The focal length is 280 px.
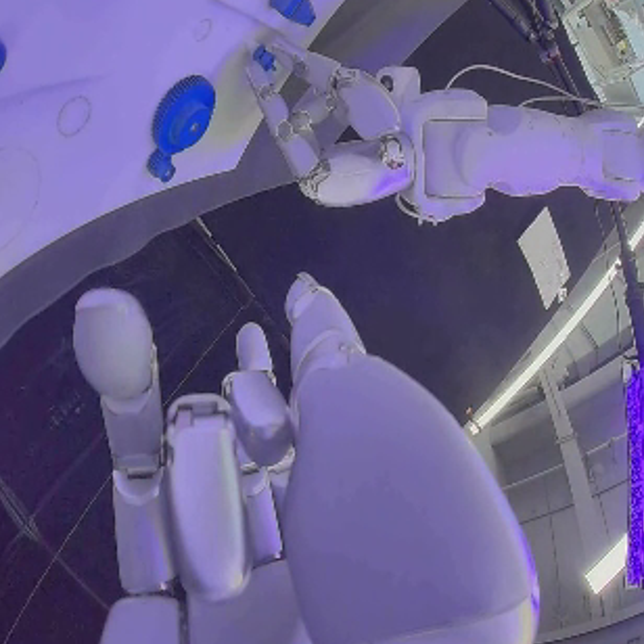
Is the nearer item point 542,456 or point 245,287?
point 245,287

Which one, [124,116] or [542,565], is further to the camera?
[542,565]

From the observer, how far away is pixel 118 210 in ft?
0.757

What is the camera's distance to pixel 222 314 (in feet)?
3.083

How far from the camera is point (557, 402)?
6.221ft

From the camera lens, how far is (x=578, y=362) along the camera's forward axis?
7.257 feet

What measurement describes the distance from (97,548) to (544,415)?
309.9 centimetres

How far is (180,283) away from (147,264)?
0.119 meters

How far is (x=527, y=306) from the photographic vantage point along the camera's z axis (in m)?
0.990

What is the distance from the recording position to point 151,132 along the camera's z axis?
0.203m

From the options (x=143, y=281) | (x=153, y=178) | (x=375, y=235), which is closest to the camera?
(x=153, y=178)

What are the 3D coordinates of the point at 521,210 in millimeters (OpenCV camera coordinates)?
(758, -379, 913)

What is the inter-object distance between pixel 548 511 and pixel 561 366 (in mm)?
1254

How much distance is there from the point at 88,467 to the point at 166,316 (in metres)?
0.411

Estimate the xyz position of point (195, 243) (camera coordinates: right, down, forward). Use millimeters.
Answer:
(-430, -226, 914)

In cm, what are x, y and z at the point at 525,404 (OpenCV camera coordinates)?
(211.3, 60.7, 239.2)

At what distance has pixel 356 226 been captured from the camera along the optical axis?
35.87 inches

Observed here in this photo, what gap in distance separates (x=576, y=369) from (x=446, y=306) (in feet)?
8.279

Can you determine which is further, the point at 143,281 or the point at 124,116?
the point at 143,281

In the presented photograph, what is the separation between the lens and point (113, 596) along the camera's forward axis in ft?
1.432

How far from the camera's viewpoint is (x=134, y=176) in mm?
222

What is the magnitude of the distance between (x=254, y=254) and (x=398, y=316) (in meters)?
0.536

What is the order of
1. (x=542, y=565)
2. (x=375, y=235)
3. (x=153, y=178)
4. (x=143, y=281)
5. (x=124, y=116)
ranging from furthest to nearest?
(x=542, y=565) > (x=375, y=235) > (x=143, y=281) > (x=153, y=178) > (x=124, y=116)
